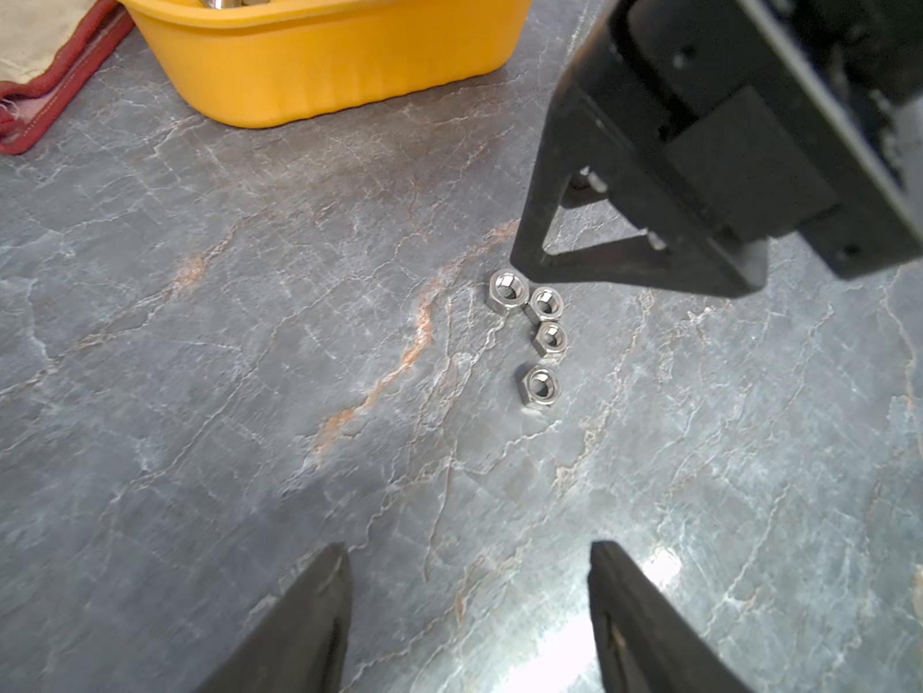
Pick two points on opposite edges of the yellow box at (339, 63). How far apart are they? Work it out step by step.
Actual size ≈ 19.7 cm
Endpoints: (160, 63), (503, 63)
Apparent size = 503 − 160 = 343 px
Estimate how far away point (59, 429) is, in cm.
15.5
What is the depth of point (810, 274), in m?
0.27
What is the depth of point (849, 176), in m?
0.07
